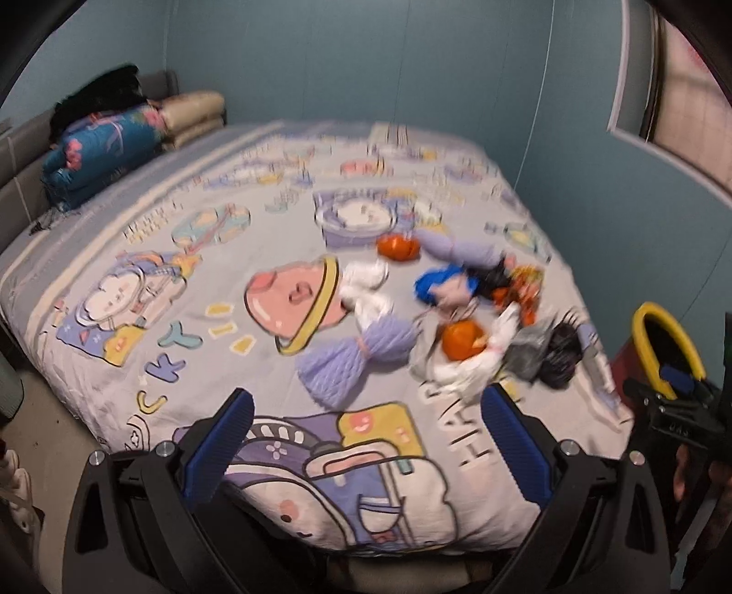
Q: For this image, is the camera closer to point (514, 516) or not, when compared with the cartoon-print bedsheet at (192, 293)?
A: Yep
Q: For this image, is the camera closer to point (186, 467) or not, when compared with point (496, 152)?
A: Yep
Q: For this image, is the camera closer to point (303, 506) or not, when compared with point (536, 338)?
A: Yep
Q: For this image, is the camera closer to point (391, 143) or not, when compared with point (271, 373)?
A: Nope
